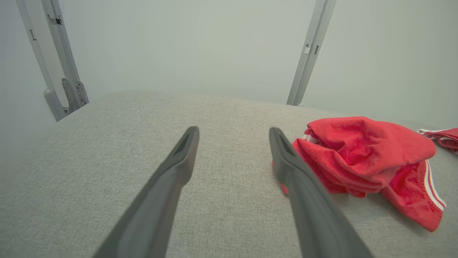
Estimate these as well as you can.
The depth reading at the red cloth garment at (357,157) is 0.20 metres.
